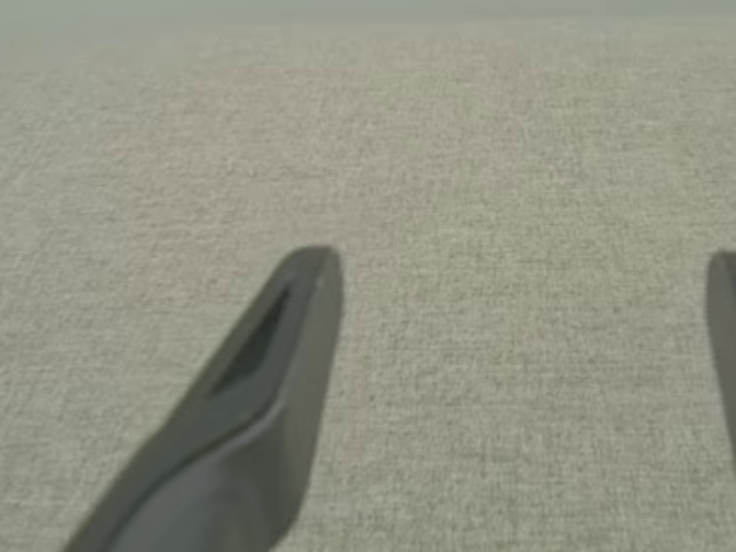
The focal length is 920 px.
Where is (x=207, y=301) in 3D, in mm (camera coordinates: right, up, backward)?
(-44, -7, -266)

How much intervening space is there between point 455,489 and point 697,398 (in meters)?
0.063

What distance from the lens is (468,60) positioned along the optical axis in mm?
372

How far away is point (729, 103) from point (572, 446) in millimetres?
173

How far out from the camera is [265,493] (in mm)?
84

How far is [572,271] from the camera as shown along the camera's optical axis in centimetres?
25.3

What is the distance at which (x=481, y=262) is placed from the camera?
10.32 inches

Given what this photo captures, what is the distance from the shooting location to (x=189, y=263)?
0.280 metres

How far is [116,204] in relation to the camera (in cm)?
31.2

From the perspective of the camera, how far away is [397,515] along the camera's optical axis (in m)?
0.203

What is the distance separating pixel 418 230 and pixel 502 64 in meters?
0.121

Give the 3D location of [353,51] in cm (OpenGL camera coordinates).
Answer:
(-0.6, 9.7, -39.3)

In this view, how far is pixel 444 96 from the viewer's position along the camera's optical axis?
13.61 inches

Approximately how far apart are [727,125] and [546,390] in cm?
14.1

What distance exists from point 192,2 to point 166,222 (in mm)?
494

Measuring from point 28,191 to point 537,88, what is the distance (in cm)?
18.6

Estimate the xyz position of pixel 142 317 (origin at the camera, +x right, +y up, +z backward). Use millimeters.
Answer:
(-62, -11, -264)

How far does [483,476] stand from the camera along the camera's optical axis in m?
0.207
